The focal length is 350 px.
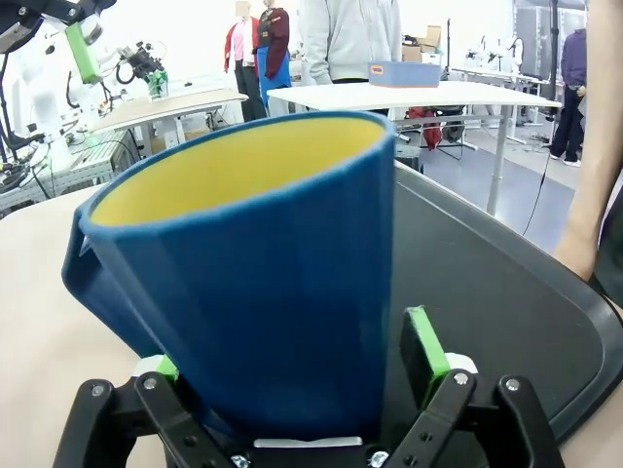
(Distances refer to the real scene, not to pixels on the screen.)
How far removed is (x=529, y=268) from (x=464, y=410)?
7.67 inches

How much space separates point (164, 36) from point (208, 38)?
1.590 feet

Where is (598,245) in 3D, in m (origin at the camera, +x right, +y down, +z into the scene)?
(0.313, 0.003, 0.295)

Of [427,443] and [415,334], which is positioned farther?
[415,334]

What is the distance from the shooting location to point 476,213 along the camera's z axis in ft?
0.960

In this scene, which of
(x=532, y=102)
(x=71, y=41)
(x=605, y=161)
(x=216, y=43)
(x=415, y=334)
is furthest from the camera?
(x=216, y=43)

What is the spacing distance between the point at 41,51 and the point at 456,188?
279.1cm

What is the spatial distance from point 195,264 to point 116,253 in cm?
1.8

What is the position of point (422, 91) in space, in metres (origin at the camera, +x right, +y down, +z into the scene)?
(0.408, -0.559, 1.177)

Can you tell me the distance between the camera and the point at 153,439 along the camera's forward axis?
0.451 ft

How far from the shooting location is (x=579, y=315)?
0.181 m

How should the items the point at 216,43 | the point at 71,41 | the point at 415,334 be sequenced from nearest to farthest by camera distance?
the point at 415,334
the point at 71,41
the point at 216,43

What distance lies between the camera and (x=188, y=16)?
9.941 feet

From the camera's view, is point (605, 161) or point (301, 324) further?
point (605, 161)

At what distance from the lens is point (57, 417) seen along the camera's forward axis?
0.139m

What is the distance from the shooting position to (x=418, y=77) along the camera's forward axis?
48.57 inches

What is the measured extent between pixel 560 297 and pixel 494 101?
113.4cm

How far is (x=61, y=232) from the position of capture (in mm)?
333

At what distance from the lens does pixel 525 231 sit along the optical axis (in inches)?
77.00

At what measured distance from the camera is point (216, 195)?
0.384 ft

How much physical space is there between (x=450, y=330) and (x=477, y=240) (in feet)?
0.362

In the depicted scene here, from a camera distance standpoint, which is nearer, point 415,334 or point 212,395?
point 212,395

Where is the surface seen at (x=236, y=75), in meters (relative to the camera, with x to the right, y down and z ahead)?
(-0.817, -1.783, 3.416)
